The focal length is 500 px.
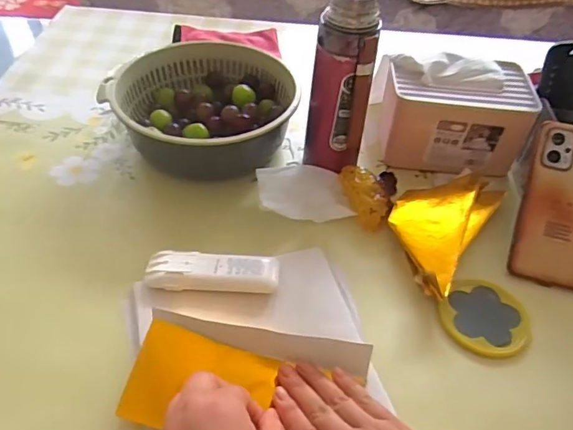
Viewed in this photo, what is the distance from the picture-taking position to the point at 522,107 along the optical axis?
57.5 cm

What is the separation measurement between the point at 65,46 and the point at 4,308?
47.1 cm

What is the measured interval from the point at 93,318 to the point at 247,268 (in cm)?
16.3

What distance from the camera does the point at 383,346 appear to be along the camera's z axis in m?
0.453

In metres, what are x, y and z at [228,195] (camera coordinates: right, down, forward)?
(-0.069, -0.023, 0.591)

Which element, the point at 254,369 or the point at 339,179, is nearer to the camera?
the point at 254,369

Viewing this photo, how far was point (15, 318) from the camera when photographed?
18.96 inches

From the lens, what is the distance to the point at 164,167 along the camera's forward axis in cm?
60.0

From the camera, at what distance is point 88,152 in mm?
626

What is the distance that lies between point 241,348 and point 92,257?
0.205 metres

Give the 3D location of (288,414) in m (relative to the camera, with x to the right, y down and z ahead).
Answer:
(0.001, 0.152, 0.379)

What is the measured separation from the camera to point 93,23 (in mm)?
864

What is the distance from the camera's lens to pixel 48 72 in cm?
73.9

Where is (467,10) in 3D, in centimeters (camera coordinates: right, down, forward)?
(46.6, -52.5, 128.5)

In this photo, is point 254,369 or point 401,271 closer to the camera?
point 254,369

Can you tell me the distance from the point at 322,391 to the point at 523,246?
0.272 metres

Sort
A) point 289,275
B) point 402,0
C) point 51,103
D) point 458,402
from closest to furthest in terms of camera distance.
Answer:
1. point 458,402
2. point 289,275
3. point 51,103
4. point 402,0

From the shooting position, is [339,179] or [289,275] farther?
[339,179]

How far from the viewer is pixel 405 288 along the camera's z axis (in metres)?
0.492

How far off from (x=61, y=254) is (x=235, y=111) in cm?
26.7

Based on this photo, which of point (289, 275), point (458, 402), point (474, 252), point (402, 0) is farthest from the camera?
point (402, 0)

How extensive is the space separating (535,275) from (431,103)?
0.710ft

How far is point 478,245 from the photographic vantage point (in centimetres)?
55.6
